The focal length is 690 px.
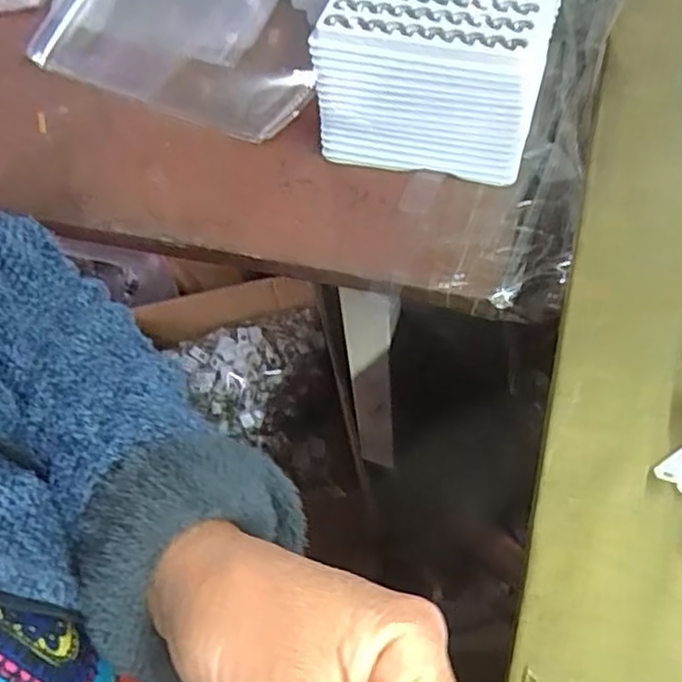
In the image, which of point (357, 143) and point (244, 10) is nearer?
point (357, 143)

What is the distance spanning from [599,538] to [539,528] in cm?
2.4

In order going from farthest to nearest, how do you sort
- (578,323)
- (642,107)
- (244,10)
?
(244,10) > (642,107) > (578,323)

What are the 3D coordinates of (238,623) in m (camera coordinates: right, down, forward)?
(-0.030, 0.083, 0.197)

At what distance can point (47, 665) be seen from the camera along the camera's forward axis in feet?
0.756

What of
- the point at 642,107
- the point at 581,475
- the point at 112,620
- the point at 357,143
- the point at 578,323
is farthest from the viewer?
the point at 357,143

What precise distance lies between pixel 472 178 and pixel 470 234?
47 mm

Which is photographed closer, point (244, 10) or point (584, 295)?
point (584, 295)

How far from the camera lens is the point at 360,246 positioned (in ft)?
1.404

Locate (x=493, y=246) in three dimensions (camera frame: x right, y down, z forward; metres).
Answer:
(0.091, -0.055, 0.412)

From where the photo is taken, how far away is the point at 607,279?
0.344 m

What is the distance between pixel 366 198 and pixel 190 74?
0.624 feet

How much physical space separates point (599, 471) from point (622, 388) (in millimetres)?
45

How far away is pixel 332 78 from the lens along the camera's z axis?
422 millimetres

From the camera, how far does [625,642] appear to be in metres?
0.248

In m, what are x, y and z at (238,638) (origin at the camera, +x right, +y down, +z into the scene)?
(-0.029, 0.086, 0.194)

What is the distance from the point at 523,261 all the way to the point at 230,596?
0.278m

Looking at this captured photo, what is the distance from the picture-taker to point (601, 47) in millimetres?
456

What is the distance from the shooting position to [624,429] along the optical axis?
0.973ft

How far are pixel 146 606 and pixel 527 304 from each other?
0.874 ft

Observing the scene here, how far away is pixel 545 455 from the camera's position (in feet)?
0.960

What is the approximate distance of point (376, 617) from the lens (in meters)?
0.200
